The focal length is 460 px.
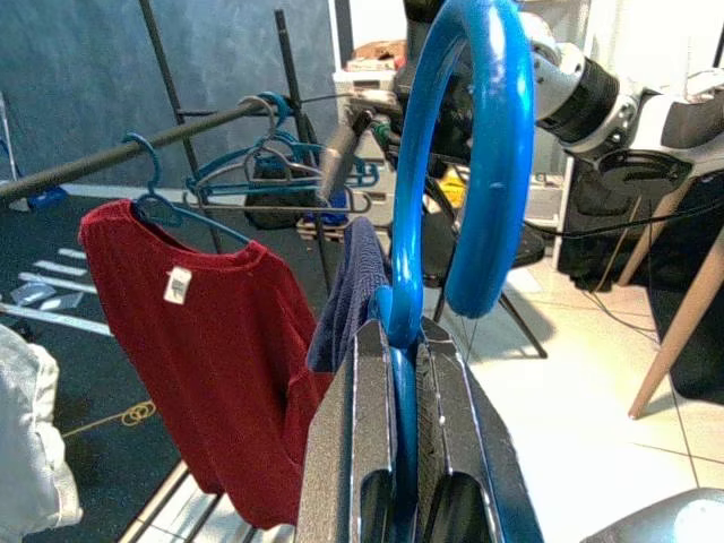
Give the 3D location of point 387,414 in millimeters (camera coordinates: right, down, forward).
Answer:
(3, 23, 72)

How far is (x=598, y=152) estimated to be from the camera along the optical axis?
0.355 meters

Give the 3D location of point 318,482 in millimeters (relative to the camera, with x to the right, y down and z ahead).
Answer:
(-7, 31, 67)

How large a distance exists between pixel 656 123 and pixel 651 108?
0.013m

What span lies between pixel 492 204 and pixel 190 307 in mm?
519

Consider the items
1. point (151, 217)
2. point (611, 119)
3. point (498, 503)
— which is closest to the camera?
point (498, 503)

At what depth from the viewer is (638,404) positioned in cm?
133.4

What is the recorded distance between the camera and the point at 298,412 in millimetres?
611

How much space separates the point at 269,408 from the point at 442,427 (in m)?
0.586

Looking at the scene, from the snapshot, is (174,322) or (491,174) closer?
(491,174)

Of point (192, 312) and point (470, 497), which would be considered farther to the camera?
point (192, 312)

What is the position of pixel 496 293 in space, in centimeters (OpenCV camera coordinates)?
(2.2, 0.4, 7.7)

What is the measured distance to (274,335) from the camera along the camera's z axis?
22.56 inches

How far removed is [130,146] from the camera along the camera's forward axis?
0.433 metres

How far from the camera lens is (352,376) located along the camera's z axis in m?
0.081

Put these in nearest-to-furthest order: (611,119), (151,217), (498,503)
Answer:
(498,503), (611,119), (151,217)

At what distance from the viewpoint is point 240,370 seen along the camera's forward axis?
1.902ft

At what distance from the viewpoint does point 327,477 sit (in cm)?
6.6

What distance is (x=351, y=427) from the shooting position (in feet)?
0.235

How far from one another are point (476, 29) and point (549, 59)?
0.889 ft

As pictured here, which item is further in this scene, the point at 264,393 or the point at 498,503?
the point at 264,393

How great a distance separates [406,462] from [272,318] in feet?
1.640

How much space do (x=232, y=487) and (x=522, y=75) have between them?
0.788 meters
